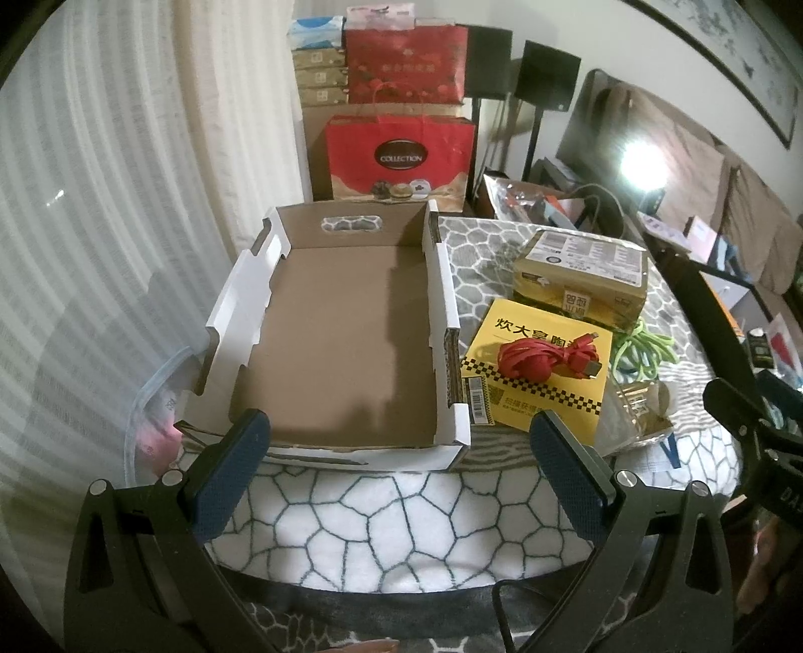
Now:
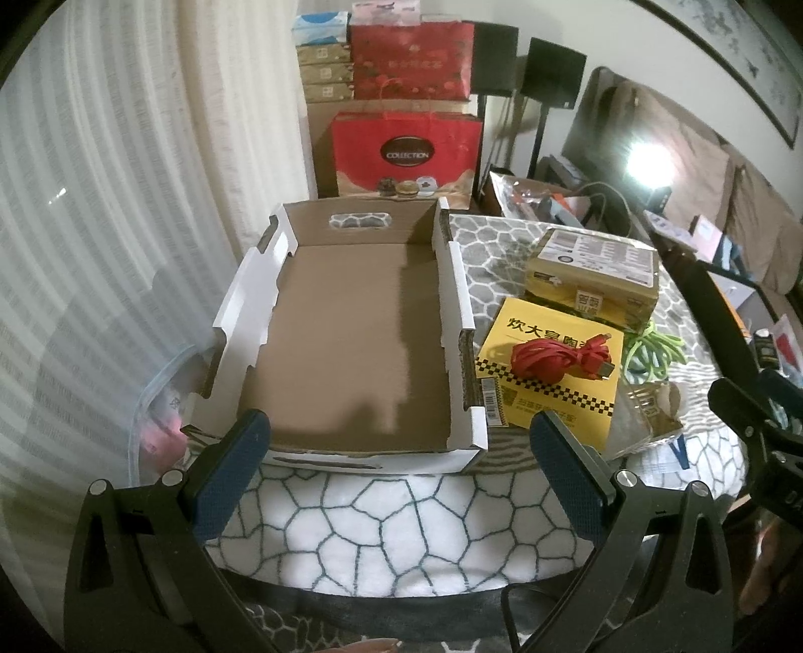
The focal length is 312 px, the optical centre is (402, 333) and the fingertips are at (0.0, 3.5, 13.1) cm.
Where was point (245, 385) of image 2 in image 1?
[238, 384]
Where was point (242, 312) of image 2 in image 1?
[235, 312]
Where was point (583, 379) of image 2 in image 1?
[570, 379]
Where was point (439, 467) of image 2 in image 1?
[425, 464]
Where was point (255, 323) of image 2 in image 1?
[247, 323]
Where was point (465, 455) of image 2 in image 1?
[449, 451]
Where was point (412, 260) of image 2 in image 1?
[402, 262]
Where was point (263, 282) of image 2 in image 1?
[256, 283]
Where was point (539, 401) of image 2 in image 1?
[526, 400]
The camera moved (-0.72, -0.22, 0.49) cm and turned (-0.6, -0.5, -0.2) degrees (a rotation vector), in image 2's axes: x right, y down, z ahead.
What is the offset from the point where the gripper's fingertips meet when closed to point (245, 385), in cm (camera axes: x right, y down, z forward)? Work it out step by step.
In image 1: (238, 384)
Lens distortion: too large to triangulate
Depth by eye ≈ 21.6 cm
Right of the camera ≈ -12.1 cm
Down from the camera ≈ 4.0 cm
Offset = (right, down, depth) - fingertips = (-12.1, 4.0, 21.6) - (0.0, 3.5, 13.1) = (-12.1, 0.5, 8.5) cm
If I closed now, would that point be between the fingertips? no
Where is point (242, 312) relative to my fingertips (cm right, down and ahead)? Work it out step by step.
In image 1: (235, 312)
Lens distortion: too large to triangulate
Depth by eye ≈ 20.9 cm
Right of the camera ≈ -11.8 cm
Down from the camera ≈ -1.6 cm
Offset = (right, down, depth) - fingertips = (-11.8, -1.6, 20.9) - (0.0, 3.5, 13.1) = (-11.8, -5.1, 7.8) cm
If I closed now, would that point be between the fingertips? no
